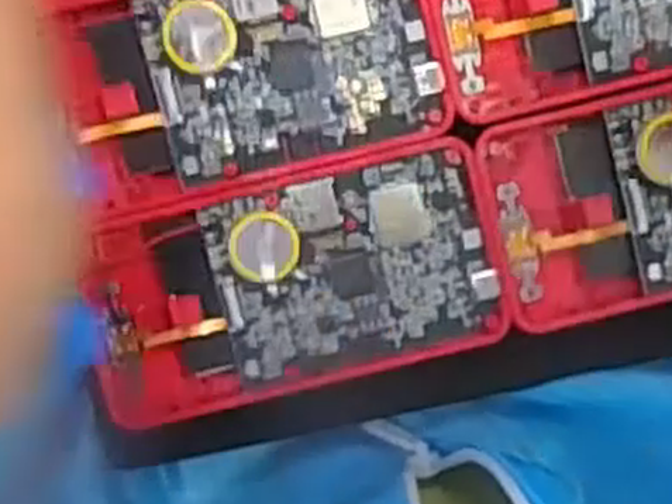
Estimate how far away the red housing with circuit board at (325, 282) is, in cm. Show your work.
Edges: (90, 293), (497, 224)
Physical size: about 12.2 cm
Size in pixels = sqrt((497 - 90)^2 + (293 - 224)^2) = 413 px
Focal length: about 1110 px
Distance from the camera = focal length * physical size / size in pixels = 1110 * 12.2 / 413 = 32.8 cm
